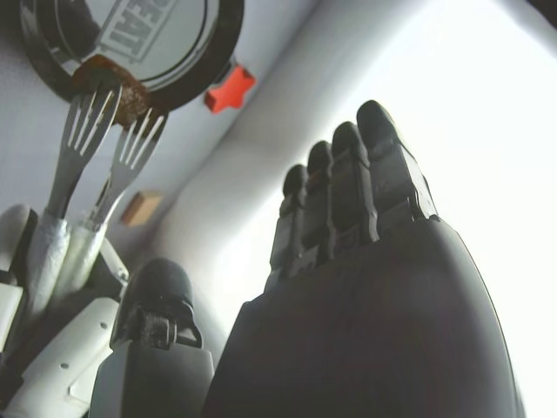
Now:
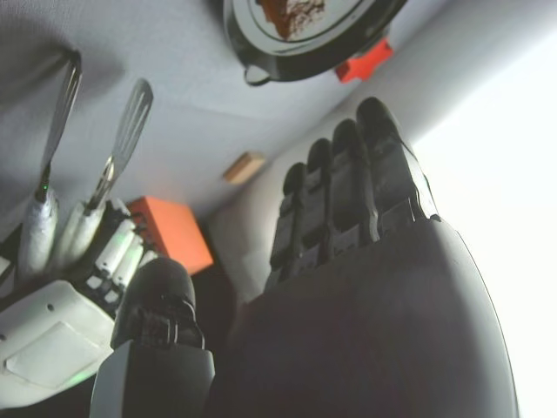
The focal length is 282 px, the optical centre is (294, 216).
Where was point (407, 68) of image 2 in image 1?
[277, 92]
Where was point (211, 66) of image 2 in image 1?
[52, 113]
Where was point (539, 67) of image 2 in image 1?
[383, 76]
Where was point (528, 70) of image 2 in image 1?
[375, 81]
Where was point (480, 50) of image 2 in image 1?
[333, 69]
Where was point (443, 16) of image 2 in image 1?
[295, 43]
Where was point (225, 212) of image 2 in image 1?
[141, 257]
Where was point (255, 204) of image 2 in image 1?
[168, 242]
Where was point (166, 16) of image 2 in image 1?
out of view
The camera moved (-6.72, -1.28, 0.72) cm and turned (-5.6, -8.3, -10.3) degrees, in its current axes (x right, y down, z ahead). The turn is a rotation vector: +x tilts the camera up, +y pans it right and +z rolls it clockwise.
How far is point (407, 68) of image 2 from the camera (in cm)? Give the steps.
Match in image 1: (277, 92)
Lens distortion: small
Without the rotation = (277, 92) rotated by (5.6, 8.3, 10.3) degrees = (344, 59)
Disparity in x = 344 - 407 = -63 px
Pixels from centre = 344 - 294 = 50 px
Depth = (focal length * move right - pixels from centre * move ahead) / disparity = (282 * (-6.72) - 50 * 0.72) / (-63) = (-1895.04 - 36) / (-63) = -1931.04 / (-63) = 30.7 cm
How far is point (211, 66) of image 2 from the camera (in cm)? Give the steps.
Match in image 1: (52, 113)
Lens distortion: small
Without the rotation = (52, 113) rotated by (5.6, 8.3, 10.3) degrees = (129, 56)
Disparity in x = 129 - 211 = -82 px
Pixels from centre = 129 - 294 = -165 px
Depth = (focal length * move right - pixels from centre * move ahead) / disparity = (282 * (-6.72) - (-165) * 0.72) / (-82) = (-1895.04 - (-118.8)) / (-82) = -1776.24 / (-82) = 21.7 cm
